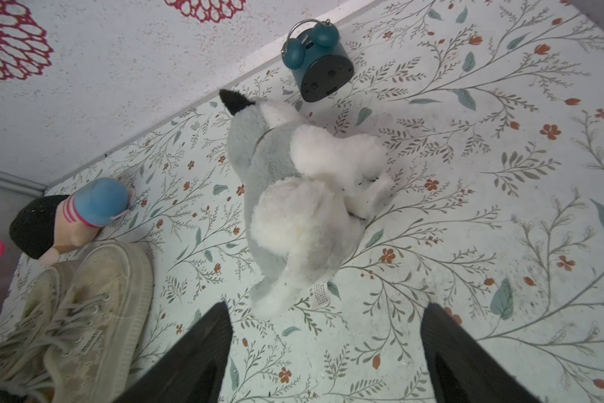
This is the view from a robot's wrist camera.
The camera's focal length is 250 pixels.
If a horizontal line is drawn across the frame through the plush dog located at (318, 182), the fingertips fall below it.
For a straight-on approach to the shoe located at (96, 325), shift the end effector 11.6 inches to the left and 8.2 inches down.
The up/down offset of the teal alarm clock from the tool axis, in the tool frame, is 3.1 inches up.
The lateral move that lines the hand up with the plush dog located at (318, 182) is 0.3 inches to the left.
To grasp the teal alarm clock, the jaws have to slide left.
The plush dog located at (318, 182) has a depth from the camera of 7.7 inches.
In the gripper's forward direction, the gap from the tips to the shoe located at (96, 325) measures 5.4 inches.
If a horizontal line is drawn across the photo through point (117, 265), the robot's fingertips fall below it.
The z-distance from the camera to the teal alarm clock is 12.8 inches.
